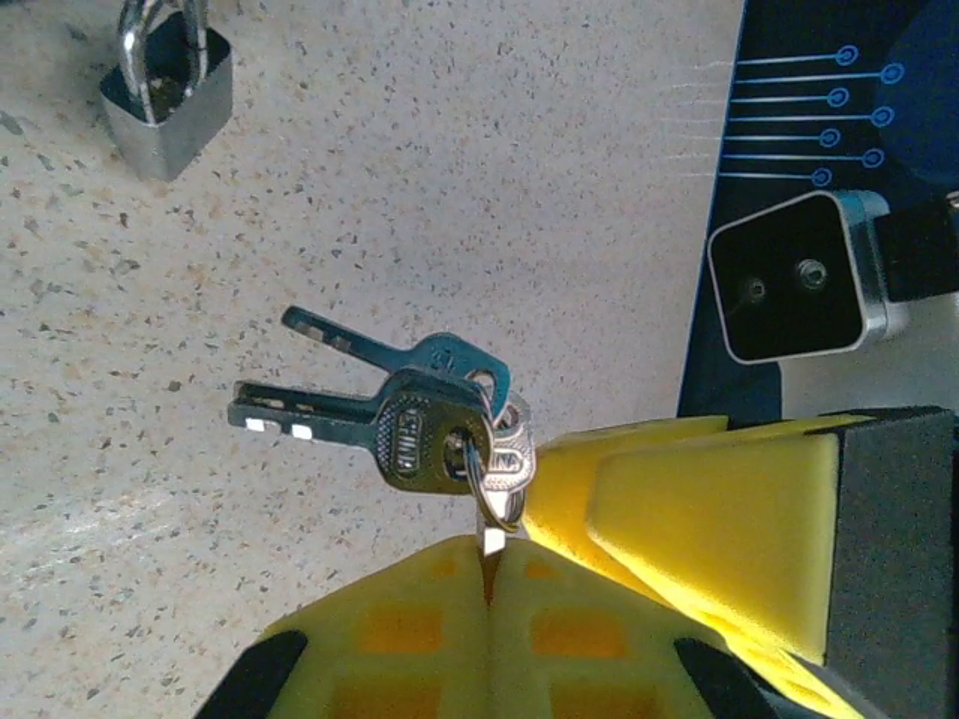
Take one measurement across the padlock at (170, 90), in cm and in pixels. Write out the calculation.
Real size ≈ 3.0 cm
Edge pixels: (101, 90), (231, 90)
Apparent size = 231 - 101 = 130 px
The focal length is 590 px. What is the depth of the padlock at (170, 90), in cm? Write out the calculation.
Depth = focal length · real size / apparent size = 590 · 3.0 / 130 = 13.6 cm
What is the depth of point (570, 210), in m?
0.345
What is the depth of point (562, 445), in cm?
12.0
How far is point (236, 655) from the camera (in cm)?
20.6
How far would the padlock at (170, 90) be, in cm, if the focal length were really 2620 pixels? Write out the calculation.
Depth = focal length · real size / apparent size = 2620 · 3.0 / 130 = 60.5 cm
